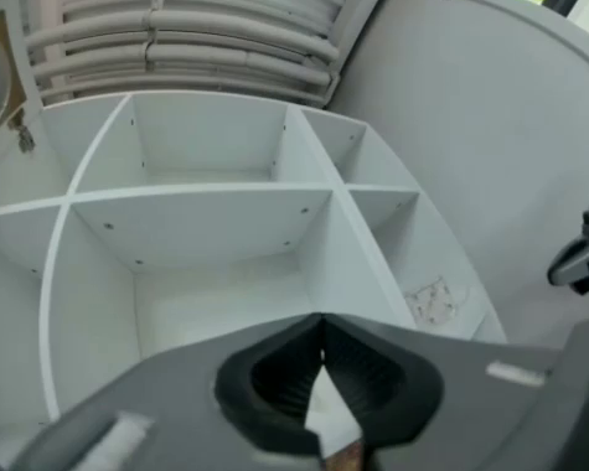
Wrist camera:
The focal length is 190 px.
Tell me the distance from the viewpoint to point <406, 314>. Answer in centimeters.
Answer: 22.8
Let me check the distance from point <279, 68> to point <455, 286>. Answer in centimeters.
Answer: 120.7
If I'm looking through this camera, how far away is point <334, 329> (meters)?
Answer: 0.095
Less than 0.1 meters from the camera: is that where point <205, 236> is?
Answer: no
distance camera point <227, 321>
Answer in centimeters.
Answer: 37.7
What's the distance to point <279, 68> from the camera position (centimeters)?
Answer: 78.3
